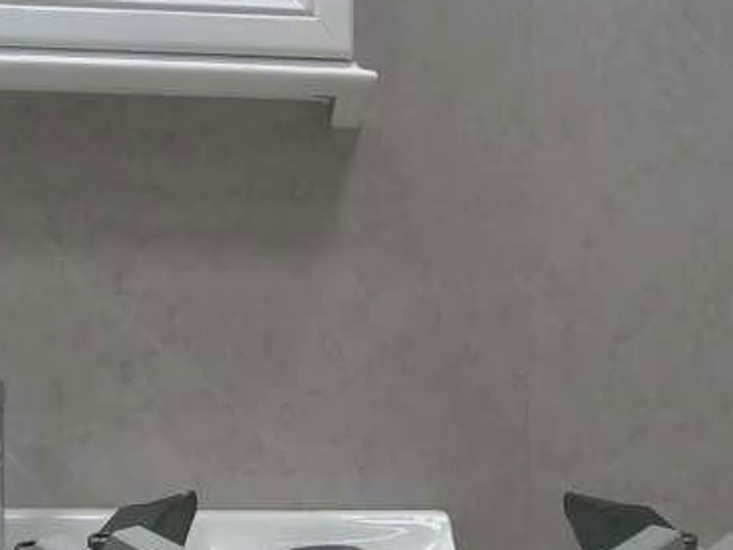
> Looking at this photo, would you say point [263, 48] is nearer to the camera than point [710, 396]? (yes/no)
Yes.
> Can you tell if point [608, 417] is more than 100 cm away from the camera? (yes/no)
No.
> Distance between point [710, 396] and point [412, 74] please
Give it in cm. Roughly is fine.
About 43 cm.
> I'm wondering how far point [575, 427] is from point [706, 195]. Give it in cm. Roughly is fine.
About 26 cm.
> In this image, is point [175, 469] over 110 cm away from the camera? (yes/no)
No.
